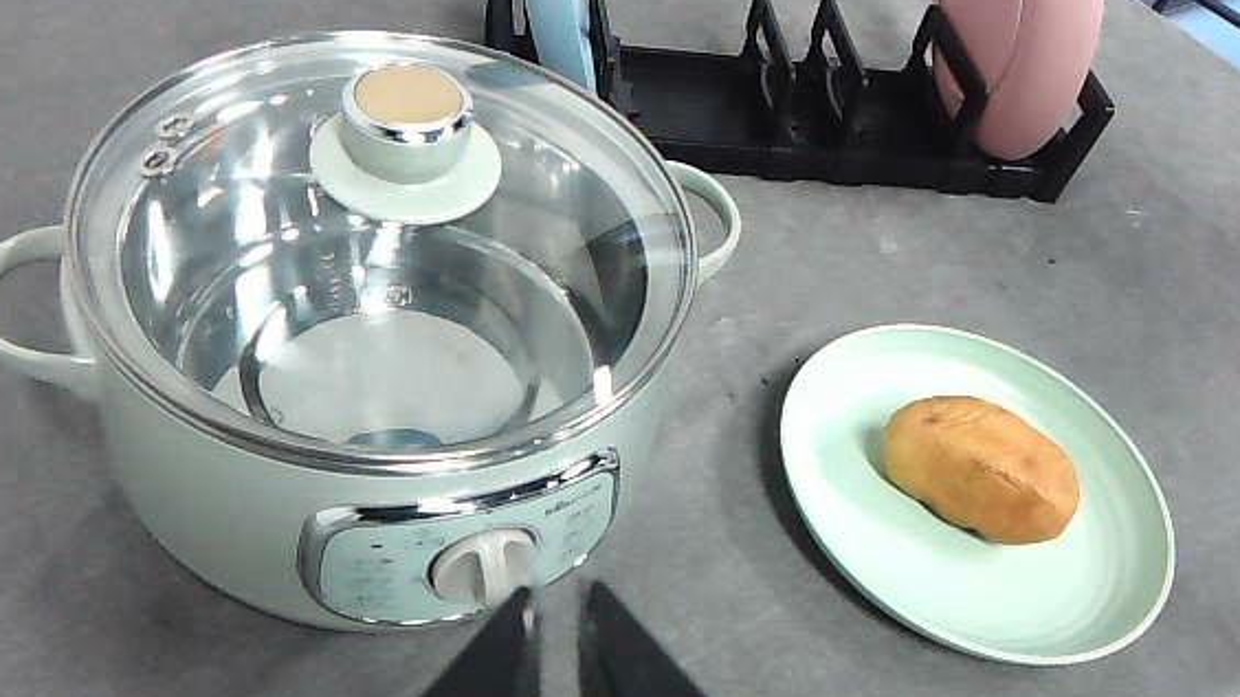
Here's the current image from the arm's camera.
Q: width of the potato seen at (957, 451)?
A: The potato seen at (957, 451) is roughly 6.1 centimeters across.
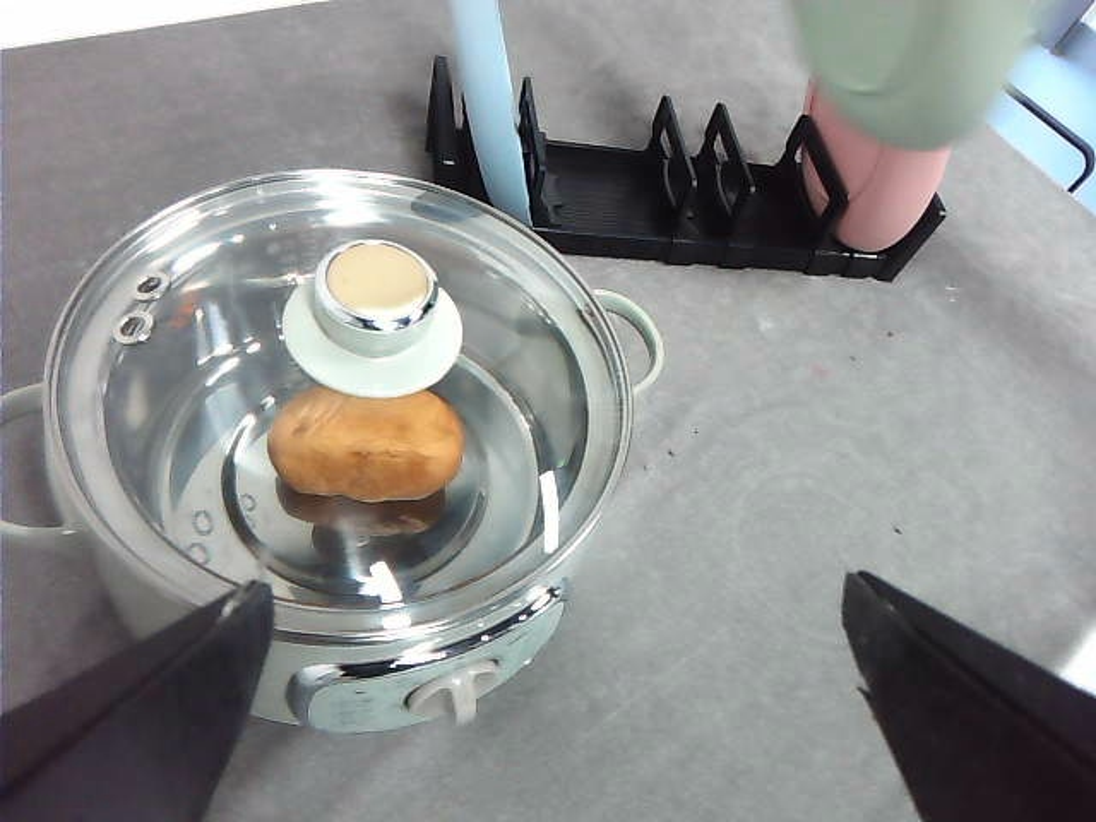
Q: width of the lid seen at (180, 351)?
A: The lid seen at (180, 351) is roughly 23.9 centimeters across.
